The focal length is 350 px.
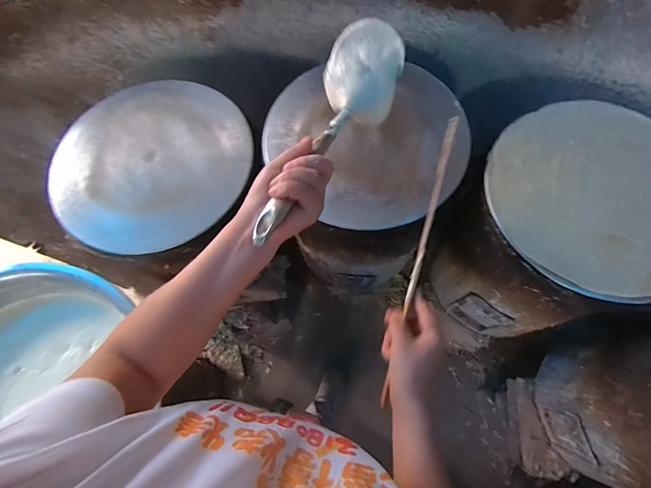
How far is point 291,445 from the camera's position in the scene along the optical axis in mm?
322

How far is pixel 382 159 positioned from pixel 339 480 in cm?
48.5

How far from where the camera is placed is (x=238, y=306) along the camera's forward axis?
1113 mm

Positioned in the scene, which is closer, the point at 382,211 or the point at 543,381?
the point at 382,211

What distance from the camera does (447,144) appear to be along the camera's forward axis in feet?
1.75

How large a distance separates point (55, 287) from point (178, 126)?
1.593ft

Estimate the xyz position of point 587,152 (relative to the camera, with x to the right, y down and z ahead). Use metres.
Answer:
(0.469, -0.164, 0.621)

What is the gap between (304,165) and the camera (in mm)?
341

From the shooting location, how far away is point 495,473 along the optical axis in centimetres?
119.5

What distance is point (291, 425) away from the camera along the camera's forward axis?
0.34m

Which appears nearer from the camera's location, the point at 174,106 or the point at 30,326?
the point at 174,106

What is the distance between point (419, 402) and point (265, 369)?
3.490 ft

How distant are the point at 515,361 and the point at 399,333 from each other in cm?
110.8

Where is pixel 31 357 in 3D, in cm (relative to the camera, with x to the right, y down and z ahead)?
(-65.1, 25.1, 76.8)

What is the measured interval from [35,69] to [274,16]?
52.6 cm

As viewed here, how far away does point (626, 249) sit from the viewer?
0.56 m

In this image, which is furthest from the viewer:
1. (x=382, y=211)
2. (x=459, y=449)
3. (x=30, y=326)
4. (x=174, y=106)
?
(x=459, y=449)

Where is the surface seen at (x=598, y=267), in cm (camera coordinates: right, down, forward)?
(43.1, 3.8, 54.8)

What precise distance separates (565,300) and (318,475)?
48.3cm

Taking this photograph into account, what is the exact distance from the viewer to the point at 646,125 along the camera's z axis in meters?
0.64

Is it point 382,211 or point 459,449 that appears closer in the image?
point 382,211

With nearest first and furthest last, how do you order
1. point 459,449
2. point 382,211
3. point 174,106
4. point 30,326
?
point 382,211 < point 174,106 < point 30,326 < point 459,449

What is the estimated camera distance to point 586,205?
58.8 cm
